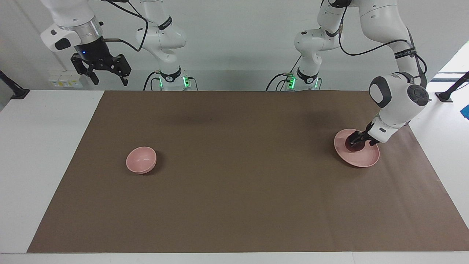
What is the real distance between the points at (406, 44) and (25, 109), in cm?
169.7
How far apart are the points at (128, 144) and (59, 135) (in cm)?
33.8
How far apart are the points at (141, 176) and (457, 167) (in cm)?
137.2
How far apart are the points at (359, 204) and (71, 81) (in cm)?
220.4
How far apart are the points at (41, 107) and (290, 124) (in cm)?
126.8
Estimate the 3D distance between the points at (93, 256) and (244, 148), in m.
0.68
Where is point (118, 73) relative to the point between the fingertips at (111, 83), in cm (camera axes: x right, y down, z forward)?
4.7, -1.8, -4.8
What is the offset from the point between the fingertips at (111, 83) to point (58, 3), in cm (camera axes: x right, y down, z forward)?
2.0, -11.3, -23.9
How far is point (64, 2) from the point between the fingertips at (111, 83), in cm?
26.7
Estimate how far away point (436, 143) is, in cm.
106.2
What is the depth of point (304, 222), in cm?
84.0
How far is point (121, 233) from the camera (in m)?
0.81
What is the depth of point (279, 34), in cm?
166.8
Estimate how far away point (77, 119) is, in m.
1.11
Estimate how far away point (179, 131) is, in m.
1.08
